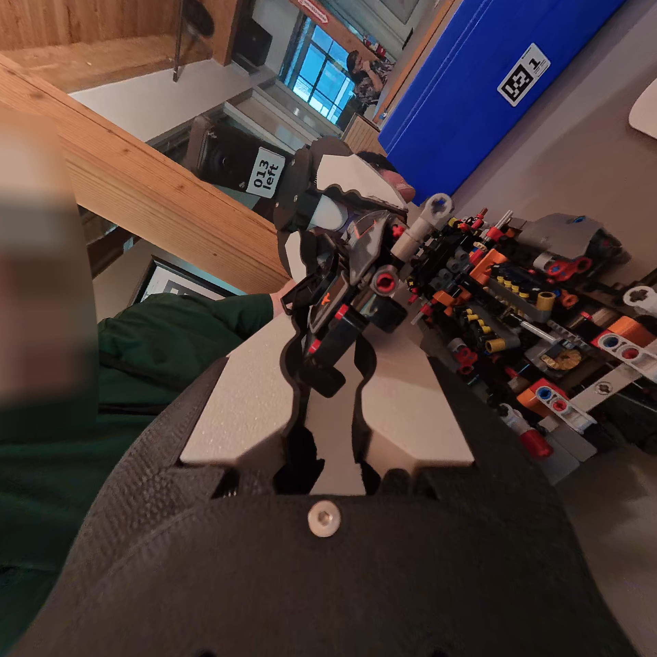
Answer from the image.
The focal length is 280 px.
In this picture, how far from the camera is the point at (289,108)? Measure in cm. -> About 496.7 centimeters.
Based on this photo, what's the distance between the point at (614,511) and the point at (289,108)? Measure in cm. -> About 636.2 centimeters.
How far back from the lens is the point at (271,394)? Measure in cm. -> About 7.9 centimeters.
